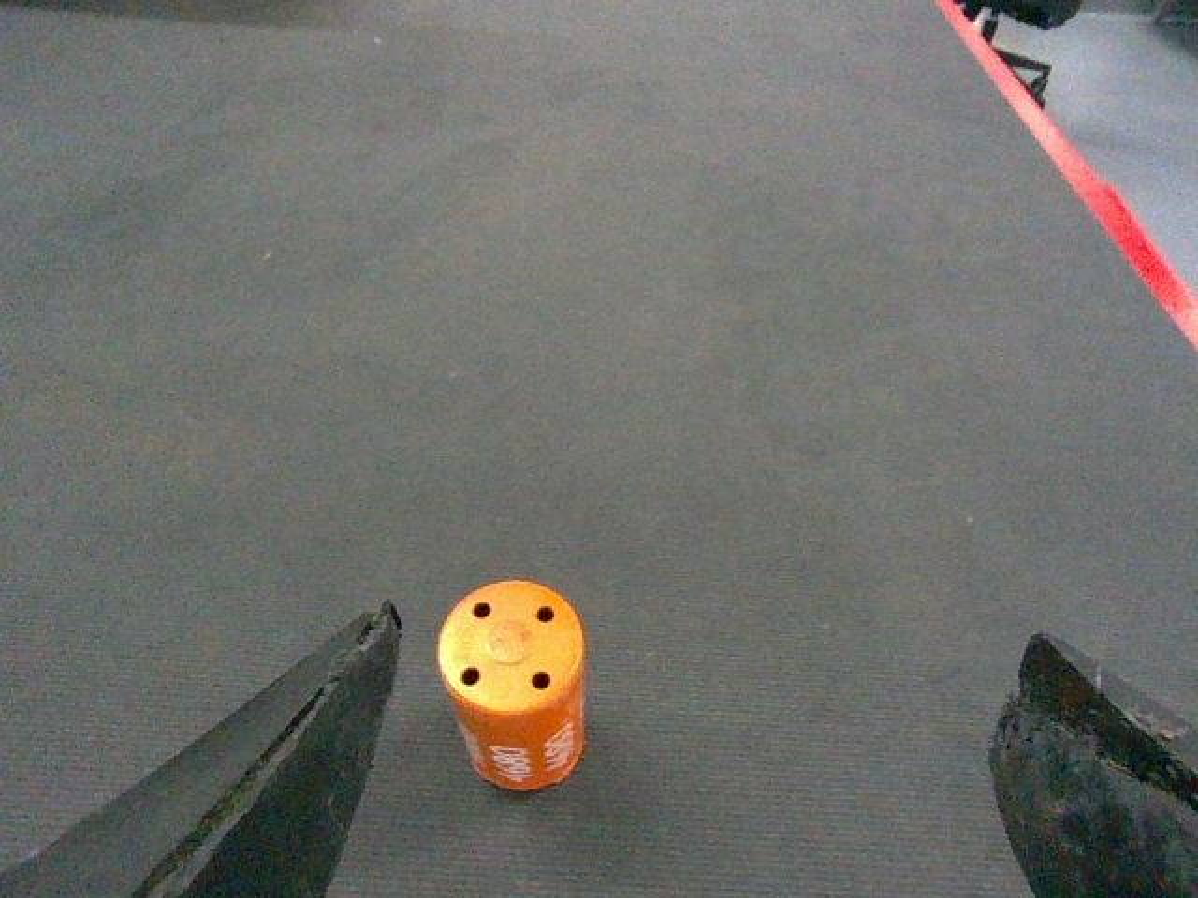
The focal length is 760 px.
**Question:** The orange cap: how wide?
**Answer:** 4 cm

